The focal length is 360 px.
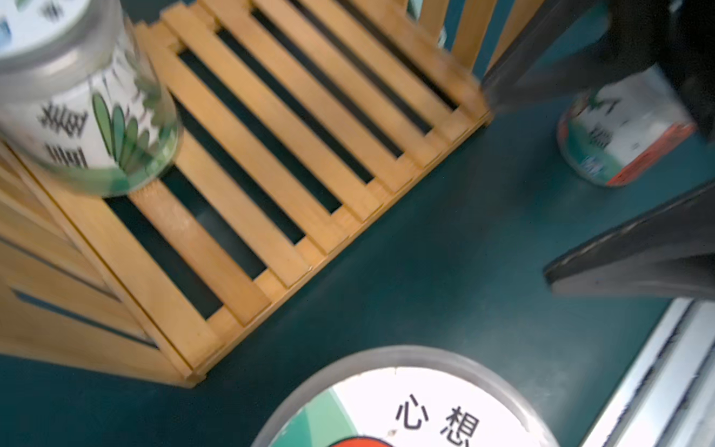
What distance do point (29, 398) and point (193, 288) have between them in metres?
0.10

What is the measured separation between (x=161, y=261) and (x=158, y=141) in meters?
0.07

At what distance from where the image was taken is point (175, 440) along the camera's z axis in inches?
7.94

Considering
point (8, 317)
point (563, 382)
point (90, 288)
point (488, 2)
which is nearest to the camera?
point (8, 317)

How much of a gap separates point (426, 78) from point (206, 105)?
0.532 ft

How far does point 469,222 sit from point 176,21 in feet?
0.80

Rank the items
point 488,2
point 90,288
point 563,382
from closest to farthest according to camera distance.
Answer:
point 90,288 < point 563,382 < point 488,2

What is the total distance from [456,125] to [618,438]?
0.759ft

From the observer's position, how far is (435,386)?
0.07 meters

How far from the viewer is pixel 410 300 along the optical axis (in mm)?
236

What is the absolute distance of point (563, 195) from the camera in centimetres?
27.3

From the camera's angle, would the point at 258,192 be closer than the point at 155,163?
No

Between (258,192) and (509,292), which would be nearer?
(509,292)

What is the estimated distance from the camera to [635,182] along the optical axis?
280 millimetres

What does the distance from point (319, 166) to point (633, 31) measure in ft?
0.59

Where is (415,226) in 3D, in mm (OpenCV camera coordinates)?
(42, 4, 258)

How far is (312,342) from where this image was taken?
22.4 cm

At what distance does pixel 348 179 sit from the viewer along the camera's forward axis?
0.25 meters

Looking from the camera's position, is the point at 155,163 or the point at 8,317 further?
the point at 155,163

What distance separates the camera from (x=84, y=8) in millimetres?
180

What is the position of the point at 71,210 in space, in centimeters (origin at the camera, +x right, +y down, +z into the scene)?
(-15.9, -0.4, 23.3)

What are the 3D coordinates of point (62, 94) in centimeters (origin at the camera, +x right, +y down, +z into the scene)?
(-12.4, -5.0, 18.6)

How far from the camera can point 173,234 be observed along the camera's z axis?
0.754 ft
